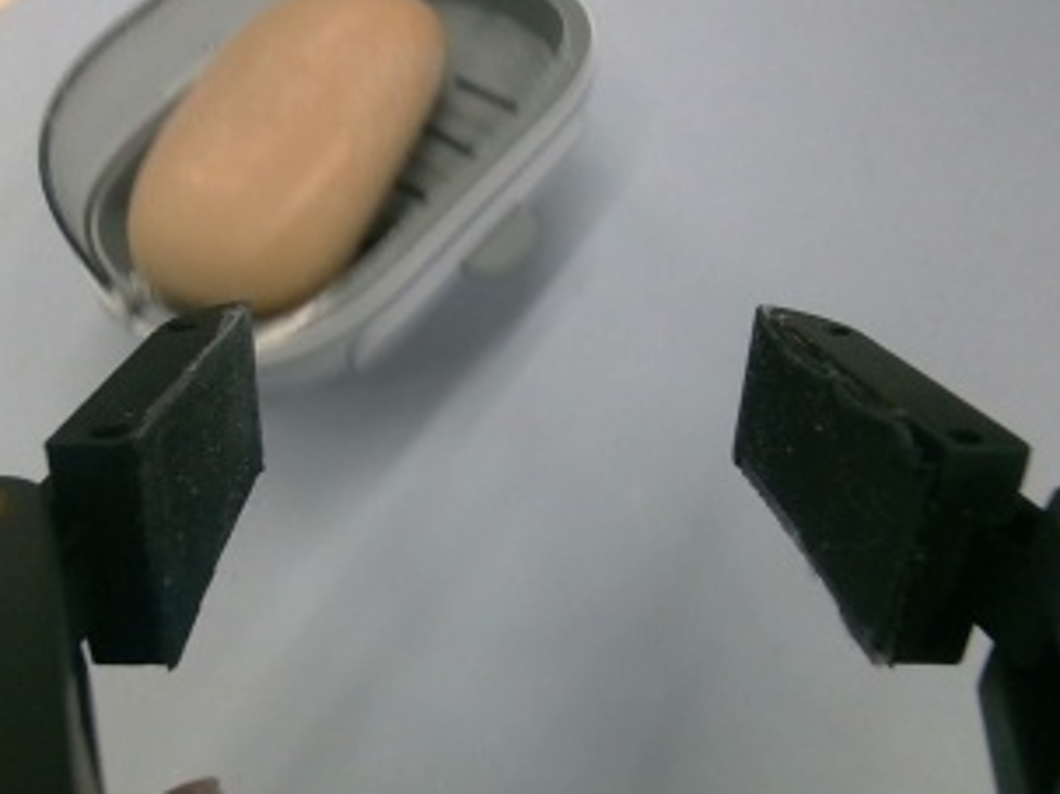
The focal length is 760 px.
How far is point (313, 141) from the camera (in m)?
0.154
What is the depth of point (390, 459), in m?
0.193
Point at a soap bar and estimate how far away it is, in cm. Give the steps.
Position in the image: (285, 141)
Edge pixels: (187, 92), (382, 196)
Size in pixels = √((382 - 187)² + (196 - 92)²) = 221 px
True size ≈ 4.8 cm
Distance from the camera = focal length × true size / size in pixels = 760 × 4.8 / 221 = 16.5 cm
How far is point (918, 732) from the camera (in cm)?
17.7
